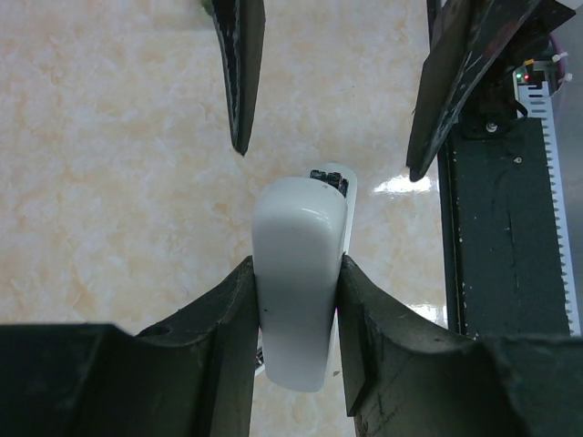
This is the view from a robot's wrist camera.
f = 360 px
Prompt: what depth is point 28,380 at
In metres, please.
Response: 0.032 meters.

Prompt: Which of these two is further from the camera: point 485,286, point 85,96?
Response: Point 85,96.

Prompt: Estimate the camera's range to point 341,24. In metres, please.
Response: 0.495 meters.

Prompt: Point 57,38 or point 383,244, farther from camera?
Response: Point 57,38.

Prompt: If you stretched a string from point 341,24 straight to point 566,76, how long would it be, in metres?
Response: 0.301 meters.

